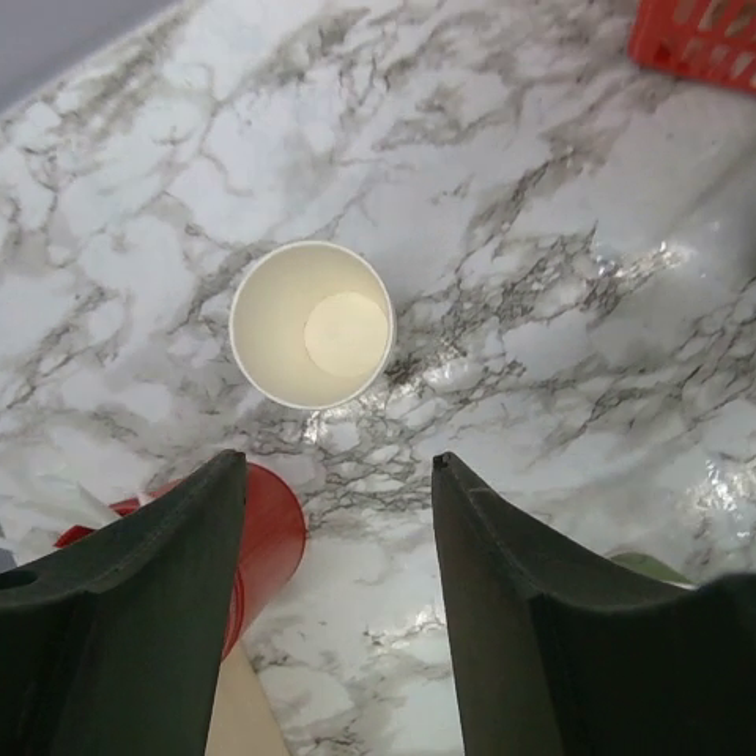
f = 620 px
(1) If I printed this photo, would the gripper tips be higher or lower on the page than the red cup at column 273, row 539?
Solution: higher
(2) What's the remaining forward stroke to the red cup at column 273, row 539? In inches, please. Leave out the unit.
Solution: 4
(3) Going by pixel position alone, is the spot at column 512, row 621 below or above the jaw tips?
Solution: below
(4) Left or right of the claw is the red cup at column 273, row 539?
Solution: left
